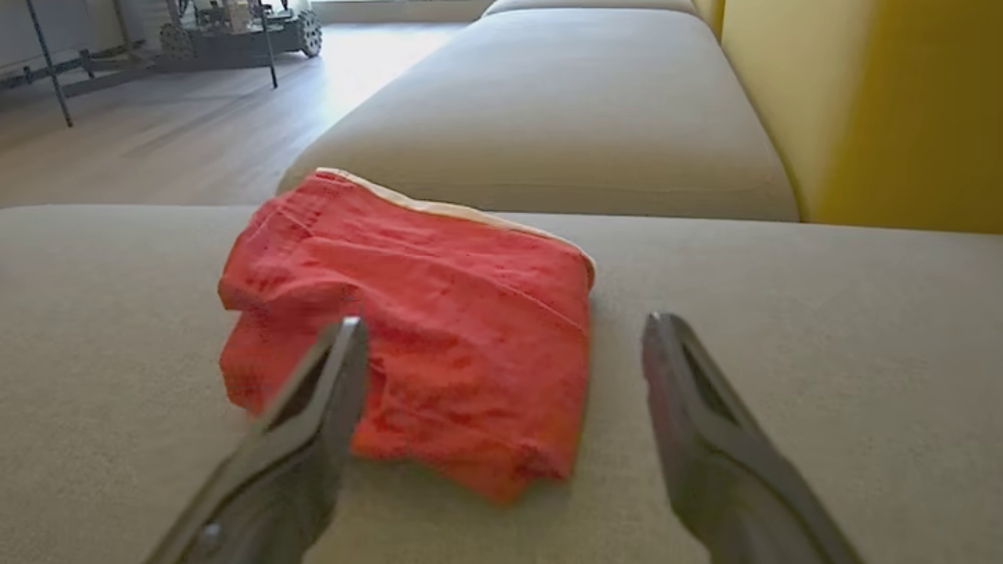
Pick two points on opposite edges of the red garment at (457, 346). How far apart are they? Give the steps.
Actual size: about 15.6 cm
Edge pixels: (222, 273), (585, 387)
Size in pixels = sqrt((585 - 222)^2 + (387 - 273)^2) = 380 px
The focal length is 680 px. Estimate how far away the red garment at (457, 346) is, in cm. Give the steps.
Depth = focal length * actual size / size in pixels = 680 * 15.6 / 380 = 27.9 cm
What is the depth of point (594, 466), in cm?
27.3
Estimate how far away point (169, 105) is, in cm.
245.4
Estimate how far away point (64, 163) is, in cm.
193.8
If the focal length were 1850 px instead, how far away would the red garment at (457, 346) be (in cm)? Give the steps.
Depth = focal length * actual size / size in pixels = 1850 * 15.6 / 380 = 75.9 cm
